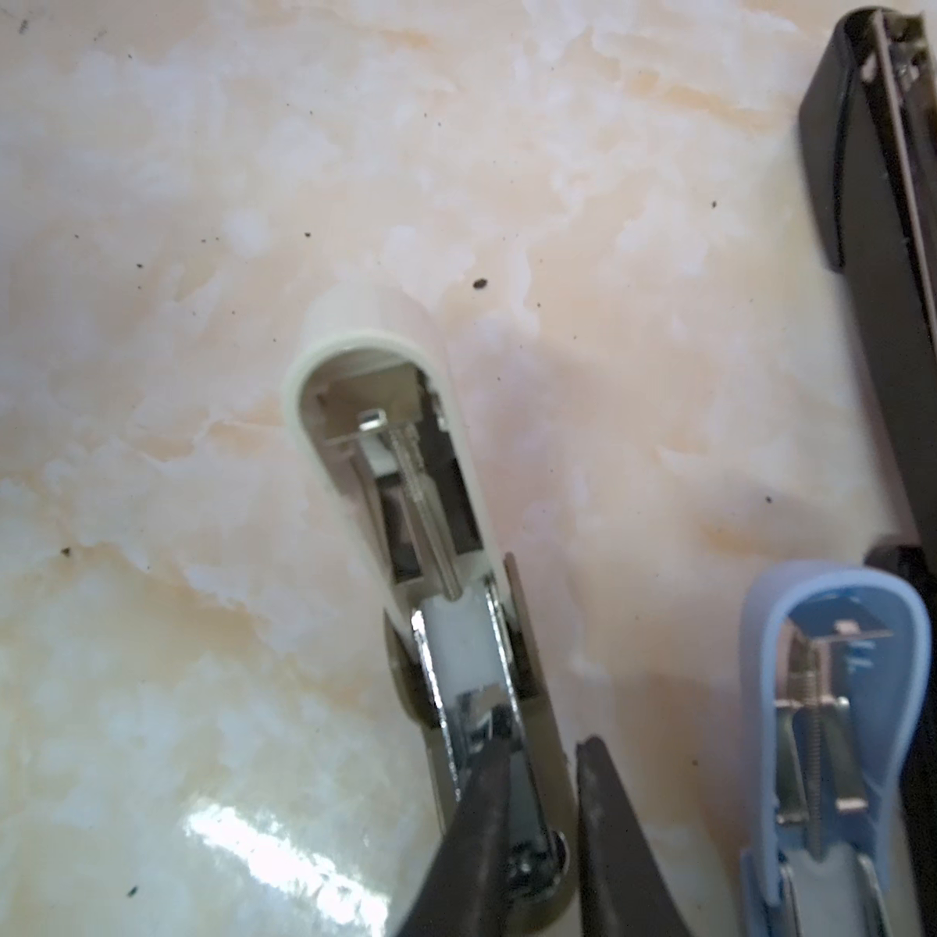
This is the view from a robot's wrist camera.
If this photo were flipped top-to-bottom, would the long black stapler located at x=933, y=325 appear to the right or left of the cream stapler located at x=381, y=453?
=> Right
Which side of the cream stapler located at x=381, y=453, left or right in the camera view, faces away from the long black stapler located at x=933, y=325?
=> Left
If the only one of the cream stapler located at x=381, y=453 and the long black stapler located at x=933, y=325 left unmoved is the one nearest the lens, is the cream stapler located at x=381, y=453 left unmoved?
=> Yes
